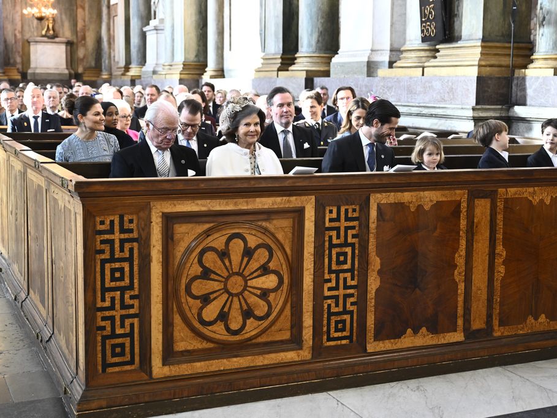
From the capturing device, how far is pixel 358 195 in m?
4.35

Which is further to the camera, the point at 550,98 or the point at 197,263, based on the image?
the point at 550,98

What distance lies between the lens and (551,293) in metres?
4.85

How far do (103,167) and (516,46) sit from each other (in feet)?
21.3

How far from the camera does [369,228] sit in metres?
4.39

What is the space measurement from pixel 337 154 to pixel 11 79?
28.9 m

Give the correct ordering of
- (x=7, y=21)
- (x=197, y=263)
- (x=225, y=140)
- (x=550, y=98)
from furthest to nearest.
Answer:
1. (x=7, y=21)
2. (x=550, y=98)
3. (x=225, y=140)
4. (x=197, y=263)

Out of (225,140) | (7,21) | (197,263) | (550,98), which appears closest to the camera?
(197,263)

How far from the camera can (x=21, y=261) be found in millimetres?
6044

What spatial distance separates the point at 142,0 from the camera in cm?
2452

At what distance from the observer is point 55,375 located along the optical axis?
14.8 feet

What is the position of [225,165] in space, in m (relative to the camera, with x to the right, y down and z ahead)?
(-0.32, -0.26, 5.06)

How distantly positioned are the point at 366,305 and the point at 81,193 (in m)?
1.61

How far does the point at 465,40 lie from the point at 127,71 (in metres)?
18.4

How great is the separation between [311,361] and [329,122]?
14.3ft

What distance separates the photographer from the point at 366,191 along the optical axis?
4365mm

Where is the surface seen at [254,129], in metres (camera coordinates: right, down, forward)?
(-0.15, -0.49, 5.08)

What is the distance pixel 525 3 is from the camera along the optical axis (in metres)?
10.4

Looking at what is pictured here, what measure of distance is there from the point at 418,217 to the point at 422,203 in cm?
8

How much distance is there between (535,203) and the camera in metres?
4.74

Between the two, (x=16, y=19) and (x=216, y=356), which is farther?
(x=16, y=19)

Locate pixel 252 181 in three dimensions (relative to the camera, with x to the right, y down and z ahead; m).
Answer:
(-0.13, -0.14, 4.10)

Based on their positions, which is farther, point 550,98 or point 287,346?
point 550,98
